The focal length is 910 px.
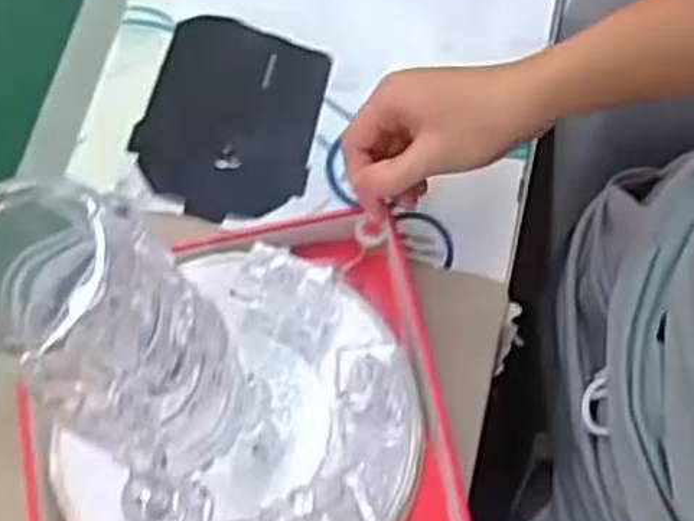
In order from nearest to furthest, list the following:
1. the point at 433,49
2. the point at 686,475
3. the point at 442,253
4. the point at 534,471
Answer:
the point at 686,475
the point at 442,253
the point at 433,49
the point at 534,471

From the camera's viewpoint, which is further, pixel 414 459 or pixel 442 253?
pixel 442 253

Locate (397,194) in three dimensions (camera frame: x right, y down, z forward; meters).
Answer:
(0.030, -0.039, 0.533)

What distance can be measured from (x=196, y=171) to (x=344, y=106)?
0.112m

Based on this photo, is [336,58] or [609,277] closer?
[609,277]

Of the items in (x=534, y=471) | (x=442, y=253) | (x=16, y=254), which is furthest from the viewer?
(x=534, y=471)

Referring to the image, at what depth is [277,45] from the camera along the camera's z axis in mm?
661

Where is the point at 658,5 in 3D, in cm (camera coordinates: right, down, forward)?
(15.9, -13.0, 45.5)

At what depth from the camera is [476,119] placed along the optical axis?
496 mm

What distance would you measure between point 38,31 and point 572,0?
77.2 centimetres

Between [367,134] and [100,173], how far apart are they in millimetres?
203

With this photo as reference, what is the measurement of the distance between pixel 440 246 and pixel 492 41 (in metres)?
0.172

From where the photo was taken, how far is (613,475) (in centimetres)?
51.1

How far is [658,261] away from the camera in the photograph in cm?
50.7

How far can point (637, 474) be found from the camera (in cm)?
49.5

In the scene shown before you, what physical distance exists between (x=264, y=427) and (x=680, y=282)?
0.243m

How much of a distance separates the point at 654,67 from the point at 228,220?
0.291 meters

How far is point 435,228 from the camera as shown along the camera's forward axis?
24.09 inches

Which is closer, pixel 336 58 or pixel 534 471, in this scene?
pixel 336 58

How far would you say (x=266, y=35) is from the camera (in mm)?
665

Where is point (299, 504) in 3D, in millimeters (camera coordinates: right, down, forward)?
(-22, 113, 423)

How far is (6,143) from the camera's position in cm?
113.3

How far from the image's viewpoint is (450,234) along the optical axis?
0.613 metres
